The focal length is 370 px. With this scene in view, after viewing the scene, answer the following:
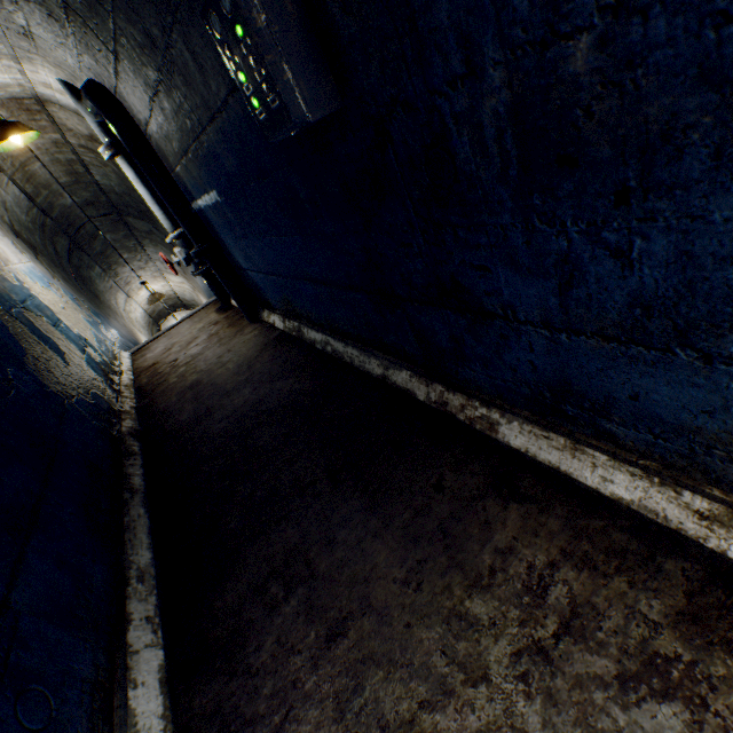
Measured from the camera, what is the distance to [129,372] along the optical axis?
4.55m

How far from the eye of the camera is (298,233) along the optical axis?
2025mm

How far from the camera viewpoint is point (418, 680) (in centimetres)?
106

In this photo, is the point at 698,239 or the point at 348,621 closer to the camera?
the point at 698,239

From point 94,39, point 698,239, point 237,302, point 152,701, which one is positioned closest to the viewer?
point 698,239

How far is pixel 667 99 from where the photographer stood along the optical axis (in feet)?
1.89

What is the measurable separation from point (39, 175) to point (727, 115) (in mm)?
7119

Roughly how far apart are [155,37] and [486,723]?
10.0 ft

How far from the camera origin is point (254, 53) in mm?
1021

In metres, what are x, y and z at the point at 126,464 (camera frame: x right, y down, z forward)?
(-1.69, 0.69, 2.59)

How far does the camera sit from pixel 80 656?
4.02ft

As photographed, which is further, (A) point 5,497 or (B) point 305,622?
(A) point 5,497

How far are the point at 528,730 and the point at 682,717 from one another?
0.33 m

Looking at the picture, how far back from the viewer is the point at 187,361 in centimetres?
416

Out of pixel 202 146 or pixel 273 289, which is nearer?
pixel 202 146

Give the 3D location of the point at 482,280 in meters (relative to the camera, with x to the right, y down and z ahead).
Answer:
(0.36, -0.27, 1.15)

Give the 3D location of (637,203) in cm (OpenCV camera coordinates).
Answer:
(51, -31, 70)

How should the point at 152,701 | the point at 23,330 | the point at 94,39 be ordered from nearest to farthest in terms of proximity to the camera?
the point at 152,701, the point at 94,39, the point at 23,330

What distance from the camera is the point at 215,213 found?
3107mm

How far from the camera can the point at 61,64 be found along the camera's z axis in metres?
3.25

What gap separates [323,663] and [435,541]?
0.54 metres

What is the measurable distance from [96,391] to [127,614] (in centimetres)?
237

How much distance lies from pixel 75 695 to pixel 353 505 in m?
1.05
